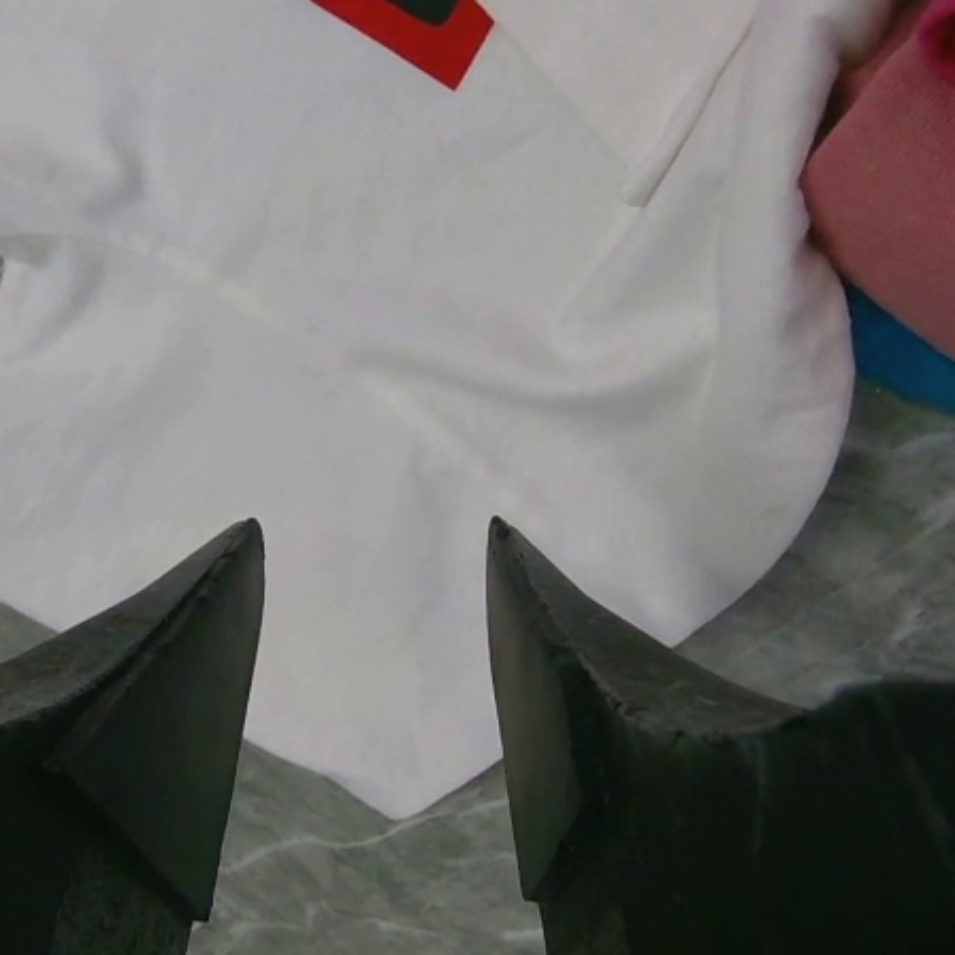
Question: How far should I advance the hand so its fingertips are level with the cloth @ column 348, row 299? [millimeters]
Answer: 102 millimetres.

Question: Which direction and how far sideways to align the fingertips with the cloth @ column 348, row 299? [millimeters]
Answer: 10 millimetres left.

